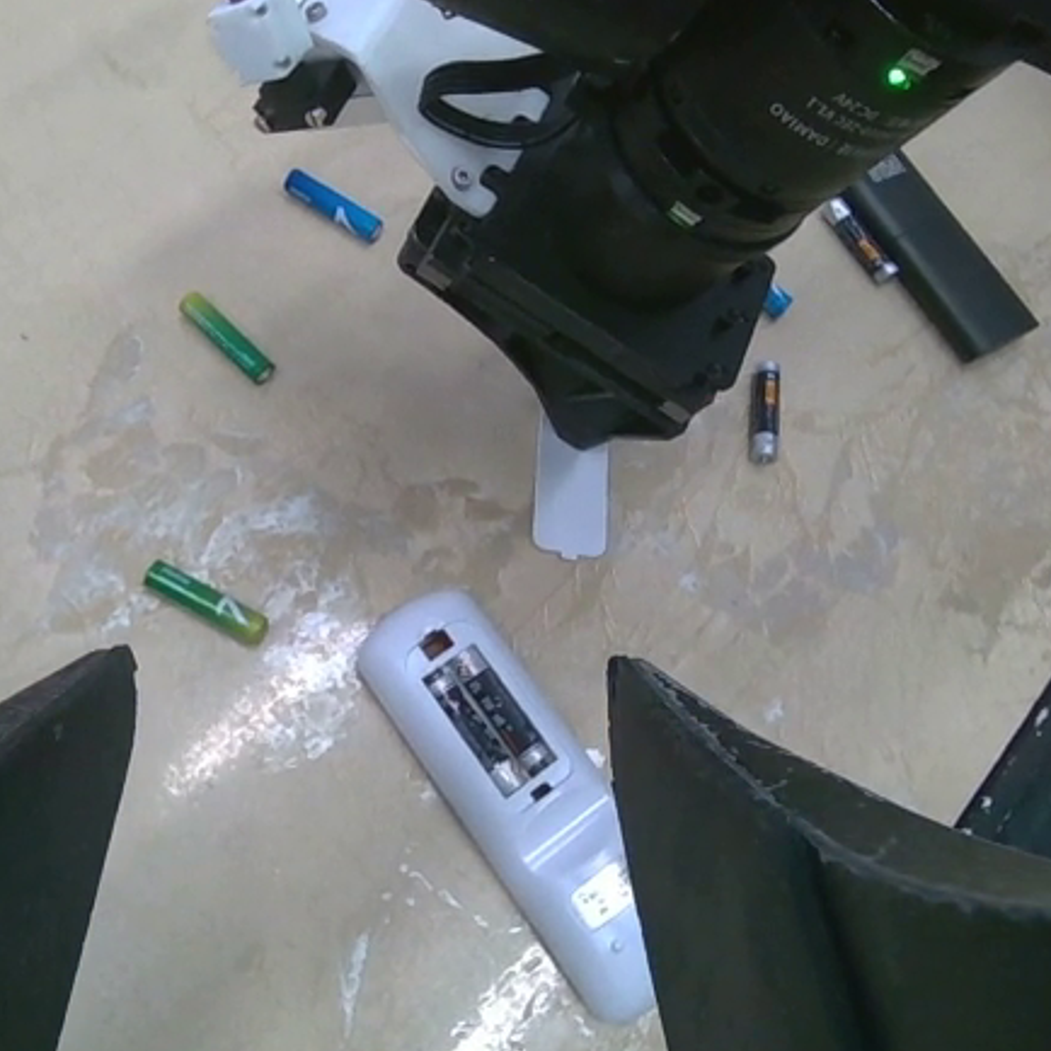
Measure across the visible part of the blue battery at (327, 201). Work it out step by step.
True size ≈ 4.4 cm
Edge pixels: (287, 177), (379, 234)
Size in pixels = √((379 − 287)² + (234 − 177)²) = 108 px
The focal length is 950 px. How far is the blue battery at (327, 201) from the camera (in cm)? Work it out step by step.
Distance from the camera = focal length × true size ÷ size in pixels = 950 × 4.4 ÷ 108 = 38.7 cm
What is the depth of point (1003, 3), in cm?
14.4
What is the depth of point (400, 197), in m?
0.39
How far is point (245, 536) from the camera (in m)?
0.33
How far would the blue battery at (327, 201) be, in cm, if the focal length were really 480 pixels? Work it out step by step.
Distance from the camera = focal length × true size ÷ size in pixels = 480 × 4.4 ÷ 108 = 19.6 cm
